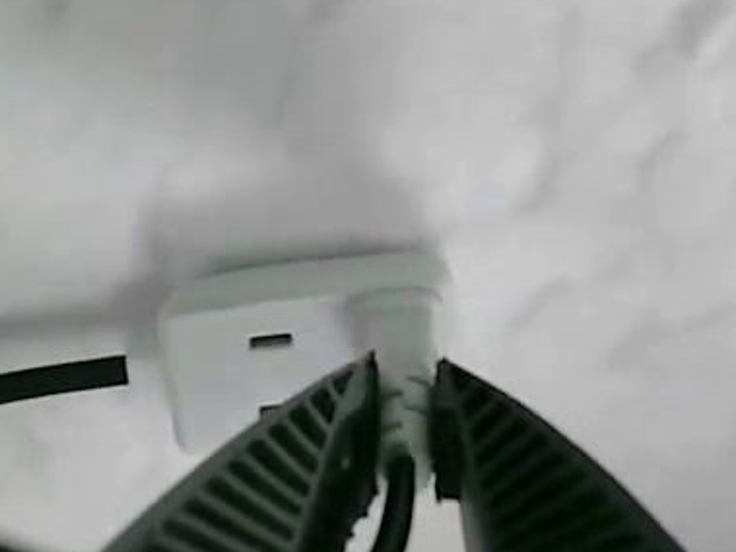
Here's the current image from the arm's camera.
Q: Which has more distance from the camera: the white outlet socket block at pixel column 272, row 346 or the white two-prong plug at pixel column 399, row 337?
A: The white outlet socket block.
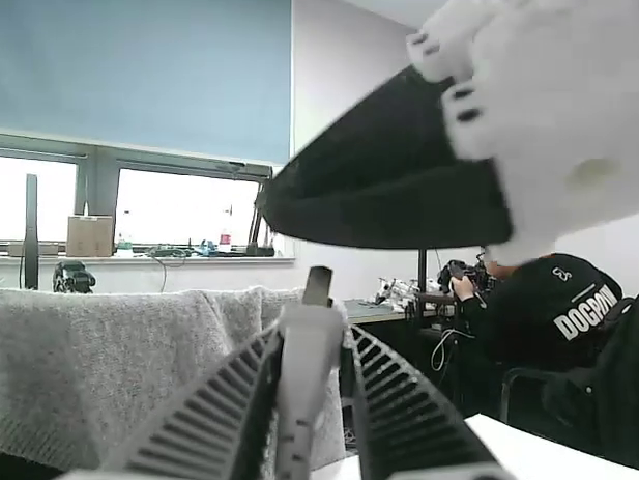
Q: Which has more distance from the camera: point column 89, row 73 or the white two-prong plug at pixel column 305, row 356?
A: Point column 89, row 73.
